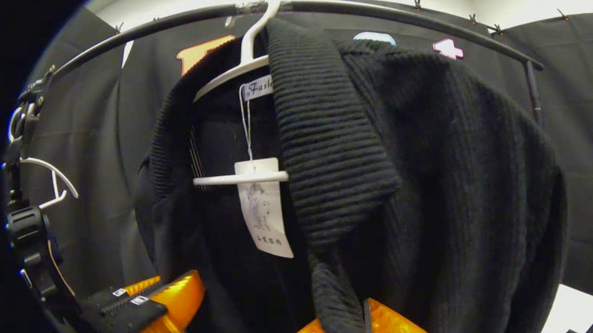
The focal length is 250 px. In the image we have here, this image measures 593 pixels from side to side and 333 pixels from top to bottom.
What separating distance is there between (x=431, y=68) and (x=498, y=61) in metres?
1.582

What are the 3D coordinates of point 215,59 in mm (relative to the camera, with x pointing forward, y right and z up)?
(185, -76, 106)

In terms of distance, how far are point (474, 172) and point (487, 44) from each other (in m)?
0.280

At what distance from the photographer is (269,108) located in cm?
17.8

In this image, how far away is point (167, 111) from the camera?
0.605ft

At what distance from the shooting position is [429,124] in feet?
0.343

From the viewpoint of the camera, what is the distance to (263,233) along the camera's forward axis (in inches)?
7.65

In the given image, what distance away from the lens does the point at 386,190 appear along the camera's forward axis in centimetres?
8.2

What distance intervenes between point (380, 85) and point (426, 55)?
0.033 metres

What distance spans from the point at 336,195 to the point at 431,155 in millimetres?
59

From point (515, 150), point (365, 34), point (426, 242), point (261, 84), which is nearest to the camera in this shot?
point (515, 150)

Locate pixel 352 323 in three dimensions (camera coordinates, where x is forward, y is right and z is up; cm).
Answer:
(8.3, 2.0, -7.9)

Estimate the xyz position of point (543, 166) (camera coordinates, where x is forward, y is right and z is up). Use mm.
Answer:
(71, 120, 4)

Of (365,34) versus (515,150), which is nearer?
(515,150)

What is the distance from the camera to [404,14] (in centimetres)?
19.1

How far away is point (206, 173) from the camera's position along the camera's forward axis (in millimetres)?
217

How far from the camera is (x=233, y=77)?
0.612 ft

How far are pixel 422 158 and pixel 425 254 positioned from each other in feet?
0.196

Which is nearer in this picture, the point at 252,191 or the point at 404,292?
the point at 404,292

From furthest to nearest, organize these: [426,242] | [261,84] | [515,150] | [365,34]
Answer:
[365,34], [261,84], [426,242], [515,150]

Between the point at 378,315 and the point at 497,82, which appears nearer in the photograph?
the point at 378,315

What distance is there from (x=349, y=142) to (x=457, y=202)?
0.064 m

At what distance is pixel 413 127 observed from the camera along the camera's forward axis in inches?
4.28
